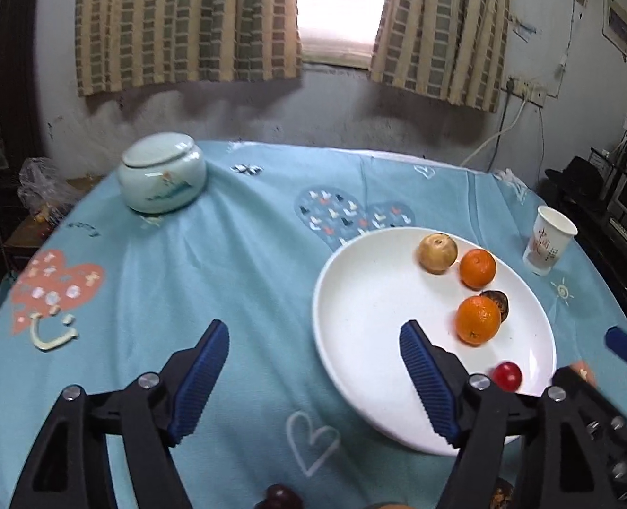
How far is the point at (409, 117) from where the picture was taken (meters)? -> About 0.918 meters from the camera.
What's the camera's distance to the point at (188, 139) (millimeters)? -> Around 374 millimeters.
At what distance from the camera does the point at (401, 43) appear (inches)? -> It's 26.5 inches away.
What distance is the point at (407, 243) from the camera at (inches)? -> That's 12.8 inches.
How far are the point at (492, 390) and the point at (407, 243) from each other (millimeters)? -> roughly 272 millimeters
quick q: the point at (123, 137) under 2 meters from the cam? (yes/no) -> Yes.
